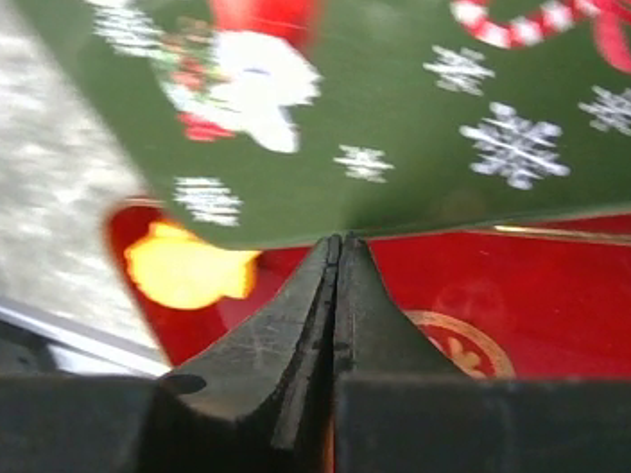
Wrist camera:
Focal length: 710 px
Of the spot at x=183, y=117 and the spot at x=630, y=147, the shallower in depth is the spot at x=630, y=147.
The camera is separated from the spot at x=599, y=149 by 11.6cm.
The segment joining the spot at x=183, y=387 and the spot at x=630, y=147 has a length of 8.2cm.
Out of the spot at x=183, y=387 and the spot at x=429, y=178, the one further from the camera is the spot at x=429, y=178.
